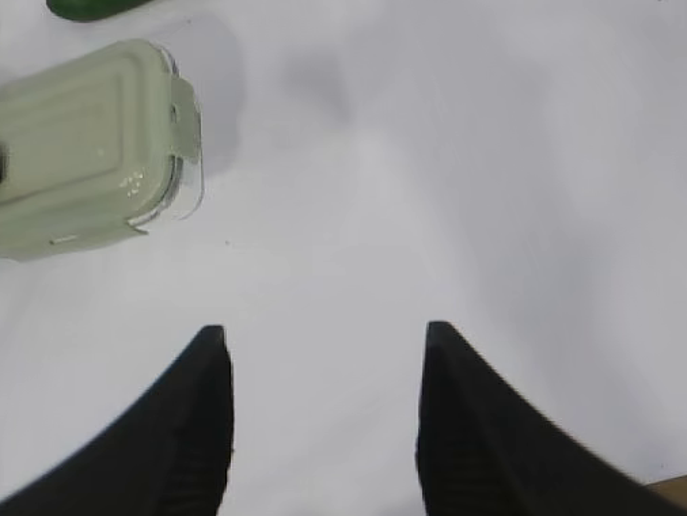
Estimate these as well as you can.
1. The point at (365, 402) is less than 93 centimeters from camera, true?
Yes.
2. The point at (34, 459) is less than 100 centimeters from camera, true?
Yes.
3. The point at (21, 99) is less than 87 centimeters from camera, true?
Yes.
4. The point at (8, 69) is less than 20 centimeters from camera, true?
No.
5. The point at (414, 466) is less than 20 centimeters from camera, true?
No.
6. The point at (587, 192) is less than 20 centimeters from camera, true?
No.
